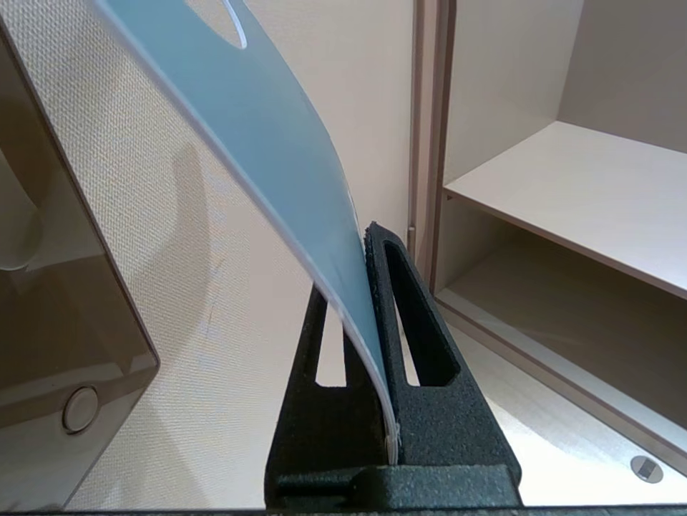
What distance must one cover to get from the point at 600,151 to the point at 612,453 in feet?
2.192

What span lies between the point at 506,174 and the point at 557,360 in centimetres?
44.8

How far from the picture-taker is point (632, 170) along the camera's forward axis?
1053 millimetres

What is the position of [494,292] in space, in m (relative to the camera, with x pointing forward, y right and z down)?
(1.266, 0.397, 0.093)

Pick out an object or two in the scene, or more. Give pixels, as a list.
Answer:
- card [290, 193]

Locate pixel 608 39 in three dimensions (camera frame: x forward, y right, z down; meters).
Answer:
(1.072, 0.587, -0.485)

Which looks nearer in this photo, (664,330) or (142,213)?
(142,213)

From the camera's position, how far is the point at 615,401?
3.393 feet

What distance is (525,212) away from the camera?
96.8 centimetres

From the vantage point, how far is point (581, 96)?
1.175 m

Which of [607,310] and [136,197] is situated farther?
[607,310]

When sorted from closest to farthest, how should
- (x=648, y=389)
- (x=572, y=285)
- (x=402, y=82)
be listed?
(x=402, y=82) → (x=648, y=389) → (x=572, y=285)

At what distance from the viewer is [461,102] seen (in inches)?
37.73

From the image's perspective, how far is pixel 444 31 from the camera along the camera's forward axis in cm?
82.7

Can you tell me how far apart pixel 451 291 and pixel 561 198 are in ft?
1.258

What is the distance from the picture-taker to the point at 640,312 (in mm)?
1208

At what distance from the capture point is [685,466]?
3.163 ft

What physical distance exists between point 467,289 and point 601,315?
1.077 feet
